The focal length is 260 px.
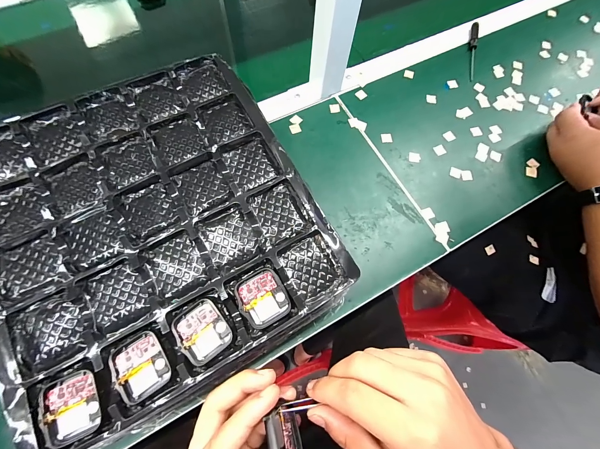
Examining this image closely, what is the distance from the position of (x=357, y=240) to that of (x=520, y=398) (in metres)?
1.20

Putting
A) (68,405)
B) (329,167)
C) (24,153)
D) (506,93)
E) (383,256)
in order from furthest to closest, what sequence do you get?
1. (506,93)
2. (329,167)
3. (383,256)
4. (24,153)
5. (68,405)

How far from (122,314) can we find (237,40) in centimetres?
78.1

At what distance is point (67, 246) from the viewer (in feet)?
0.72

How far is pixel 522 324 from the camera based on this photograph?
0.48 m

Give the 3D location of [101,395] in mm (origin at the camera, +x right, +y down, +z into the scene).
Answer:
(-144, 124, 188)

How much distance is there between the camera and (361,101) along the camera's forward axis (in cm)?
43.1

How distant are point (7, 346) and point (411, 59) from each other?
62.5 centimetres

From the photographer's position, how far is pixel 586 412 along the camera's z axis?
0.94 m

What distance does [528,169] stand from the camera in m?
0.41

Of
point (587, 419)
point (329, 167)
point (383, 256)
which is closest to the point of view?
point (383, 256)

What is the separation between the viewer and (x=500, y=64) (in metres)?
0.47

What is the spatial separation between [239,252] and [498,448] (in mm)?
237

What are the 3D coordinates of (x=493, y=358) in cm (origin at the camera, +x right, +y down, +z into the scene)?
(78.5, 54.3, 105.3)

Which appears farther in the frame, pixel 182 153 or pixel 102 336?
pixel 182 153

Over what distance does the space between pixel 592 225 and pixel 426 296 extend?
0.80 meters

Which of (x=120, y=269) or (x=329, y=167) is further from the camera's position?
(x=329, y=167)

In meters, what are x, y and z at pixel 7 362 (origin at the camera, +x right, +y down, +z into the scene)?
(-0.211, 0.100, 0.187)

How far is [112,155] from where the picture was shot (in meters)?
0.25

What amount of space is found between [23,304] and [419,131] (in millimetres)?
513

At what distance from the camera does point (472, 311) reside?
66.6cm

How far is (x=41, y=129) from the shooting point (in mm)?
254

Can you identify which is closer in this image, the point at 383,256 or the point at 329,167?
the point at 383,256
